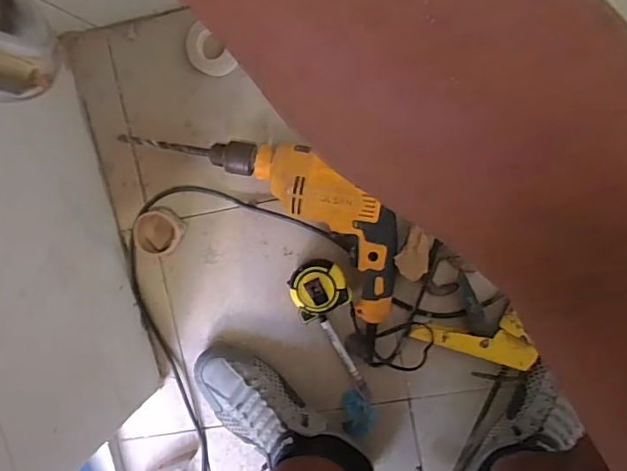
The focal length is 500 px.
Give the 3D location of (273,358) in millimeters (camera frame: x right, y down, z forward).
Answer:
(-55, 169, 679)

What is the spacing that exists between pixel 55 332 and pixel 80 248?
0.352ft

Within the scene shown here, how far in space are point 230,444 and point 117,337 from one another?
0.227 metres

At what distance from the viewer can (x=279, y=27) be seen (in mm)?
152

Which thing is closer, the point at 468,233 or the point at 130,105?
the point at 468,233

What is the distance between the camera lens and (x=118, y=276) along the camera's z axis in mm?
644

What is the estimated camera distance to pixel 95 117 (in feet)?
2.160

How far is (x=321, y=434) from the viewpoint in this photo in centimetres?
61.1

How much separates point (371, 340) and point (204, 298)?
0.233 m

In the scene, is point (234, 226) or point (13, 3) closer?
point (13, 3)

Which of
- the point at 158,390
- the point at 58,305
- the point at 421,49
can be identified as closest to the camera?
the point at 421,49

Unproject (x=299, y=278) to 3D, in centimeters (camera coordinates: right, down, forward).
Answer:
(-1.7, 5.3, 62.2)

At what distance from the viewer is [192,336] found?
0.687 meters

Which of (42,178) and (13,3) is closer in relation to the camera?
(13,3)

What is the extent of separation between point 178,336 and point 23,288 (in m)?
0.244

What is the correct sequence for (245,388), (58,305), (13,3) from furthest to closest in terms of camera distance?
(245,388) → (58,305) → (13,3)

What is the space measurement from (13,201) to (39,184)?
0.156 ft

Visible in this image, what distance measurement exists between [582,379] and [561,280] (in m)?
0.030

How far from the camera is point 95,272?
0.588m

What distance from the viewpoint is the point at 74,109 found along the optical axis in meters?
0.632

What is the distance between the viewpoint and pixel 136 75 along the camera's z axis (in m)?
0.648

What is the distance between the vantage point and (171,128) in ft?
2.137

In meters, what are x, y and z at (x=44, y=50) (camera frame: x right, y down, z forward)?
(-0.138, -0.094, 0.254)
